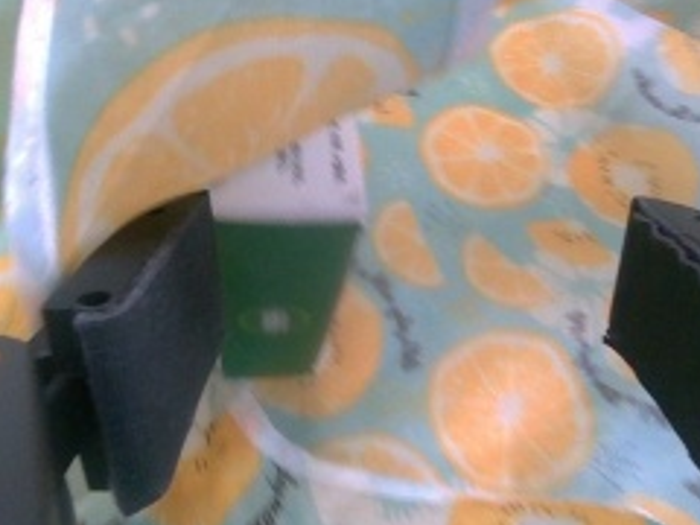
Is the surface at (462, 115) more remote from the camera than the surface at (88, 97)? Yep
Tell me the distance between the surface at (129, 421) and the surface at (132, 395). I get 0.4 centimetres.
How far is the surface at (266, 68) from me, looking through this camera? 9.4 centimetres from the camera.
